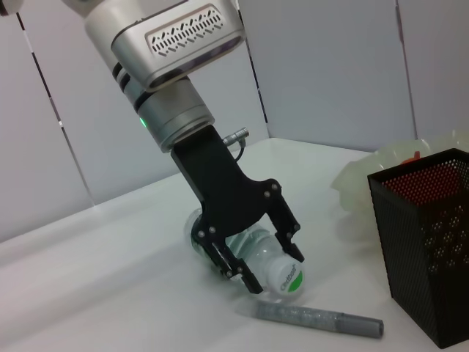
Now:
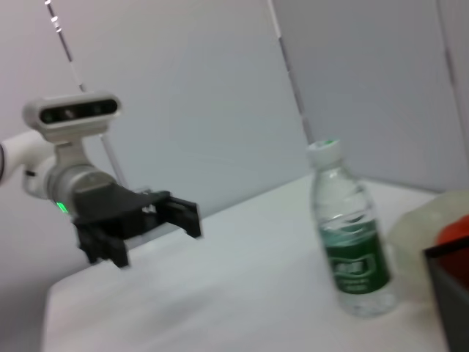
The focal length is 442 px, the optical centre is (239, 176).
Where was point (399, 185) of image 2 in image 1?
[344, 148]
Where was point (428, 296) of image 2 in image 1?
[369, 235]
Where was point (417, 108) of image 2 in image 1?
[362, 69]
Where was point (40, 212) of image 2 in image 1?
out of view
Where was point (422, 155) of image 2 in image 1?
[366, 116]
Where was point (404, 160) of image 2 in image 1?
[350, 122]
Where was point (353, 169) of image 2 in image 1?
[301, 135]
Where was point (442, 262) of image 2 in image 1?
[385, 185]
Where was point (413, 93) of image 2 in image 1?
[359, 55]
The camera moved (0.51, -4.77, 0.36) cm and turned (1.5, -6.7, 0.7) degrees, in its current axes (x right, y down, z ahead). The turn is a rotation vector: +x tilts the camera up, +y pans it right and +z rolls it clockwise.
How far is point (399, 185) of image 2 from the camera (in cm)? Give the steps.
In image 1: (344, 148)
Lens distortion: small
With the camera's turn undone = (344, 148) rotated by (-1.5, 6.7, -0.7) degrees = (400, 157)
Disparity in y = 157 - 185 = -28 px
Pixels from centre = 157 - 176 = -19 px
Depth = (focal length * move down - pixels from centre * move ahead) / disparity = (442 * (-4.77) - (-19) * 0.36) / (-28) = (-2108.34 - (-6.84)) / (-28) = -2101.5 / (-28) = 75.1 cm
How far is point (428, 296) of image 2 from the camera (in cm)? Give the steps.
In image 1: (369, 235)
Lens distortion: small
With the camera's turn undone = (369, 235) rotated by (-1.5, 6.7, -0.7) degrees = (429, 248)
Disparity in y = 248 - 296 = -48 px
Pixels from centre = 248 - 176 = 72 px
Depth = (focal length * move down - pixels from centre * move ahead) / disparity = (442 * (-4.77) - 72 * 0.36) / (-48) = (-2108.34 - 25.92) / (-48) = -2134.26 / (-48) = 44.5 cm
